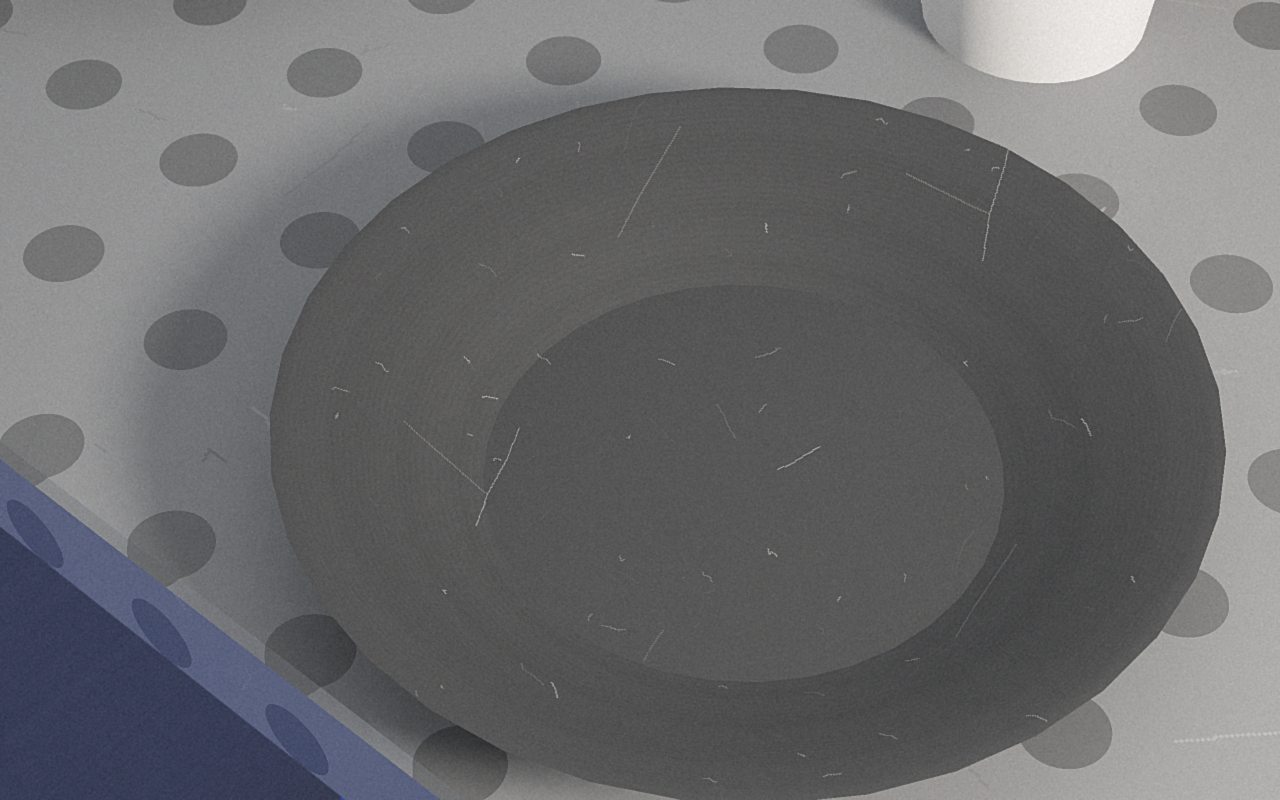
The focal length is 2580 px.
Looking through the camera, the surface at (939,554) is about 0.455 metres away.
Of the surface at (22,764) and the plate seen at (747,445), the one in front from the camera's view is the plate seen at (747,445).
With the surface at (1093,469) set to zero depth, the surface at (84,663) sits at 0.750 metres.
The segment joining the surface at (939,554) and the plate seen at (747,445) has a length of 0.042 metres.
The surface at (1182,327) appears at a camera distance of 0.466 metres.
Measured from the camera, the surface at (451,274) is 0.488 metres away.
Seen from the camera, the surface at (1078,399) lies at a depth of 0.469 metres.
